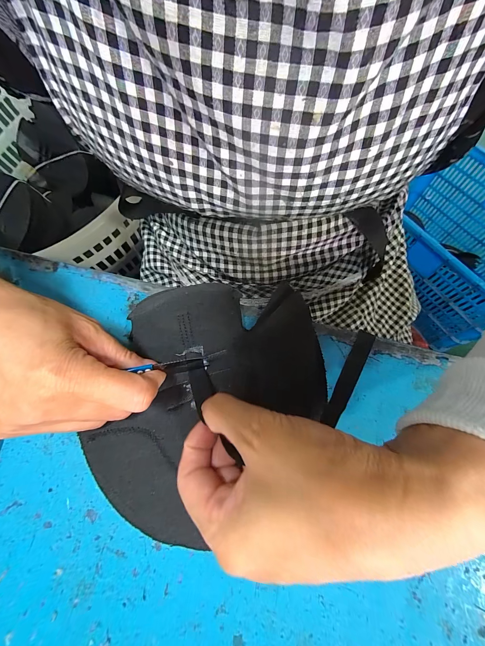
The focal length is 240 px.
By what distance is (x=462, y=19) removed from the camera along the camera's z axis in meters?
0.099

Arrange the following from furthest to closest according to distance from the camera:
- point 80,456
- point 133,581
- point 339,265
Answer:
point 339,265 → point 80,456 → point 133,581

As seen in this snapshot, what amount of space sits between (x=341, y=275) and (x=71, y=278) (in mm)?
289

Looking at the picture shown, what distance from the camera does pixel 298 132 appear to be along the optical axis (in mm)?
121

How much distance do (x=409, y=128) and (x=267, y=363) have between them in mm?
163

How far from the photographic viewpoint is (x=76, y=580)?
0.499ft

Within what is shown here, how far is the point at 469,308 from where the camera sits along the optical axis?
0.727 meters

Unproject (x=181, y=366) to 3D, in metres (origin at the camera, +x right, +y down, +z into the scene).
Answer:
(-0.047, 0.033, 0.189)

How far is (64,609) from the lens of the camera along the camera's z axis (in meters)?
0.146

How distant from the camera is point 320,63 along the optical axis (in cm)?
10.1

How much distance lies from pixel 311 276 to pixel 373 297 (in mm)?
118

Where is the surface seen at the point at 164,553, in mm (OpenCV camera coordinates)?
(-49, 147, 155)

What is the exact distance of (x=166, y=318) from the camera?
20.2 centimetres

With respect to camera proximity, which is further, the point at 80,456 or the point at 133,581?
the point at 80,456

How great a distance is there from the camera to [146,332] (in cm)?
19.9

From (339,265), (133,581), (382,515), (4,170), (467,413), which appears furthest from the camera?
(4,170)

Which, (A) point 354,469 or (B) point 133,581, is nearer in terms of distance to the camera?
(A) point 354,469

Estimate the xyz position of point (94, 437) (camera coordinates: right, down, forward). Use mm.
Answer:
(-103, 80, 170)

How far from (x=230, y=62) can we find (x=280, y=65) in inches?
0.87

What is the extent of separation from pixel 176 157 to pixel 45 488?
0.795ft

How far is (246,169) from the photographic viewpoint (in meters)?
0.149

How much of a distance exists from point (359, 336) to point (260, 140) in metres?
0.153

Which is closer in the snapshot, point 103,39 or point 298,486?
point 298,486
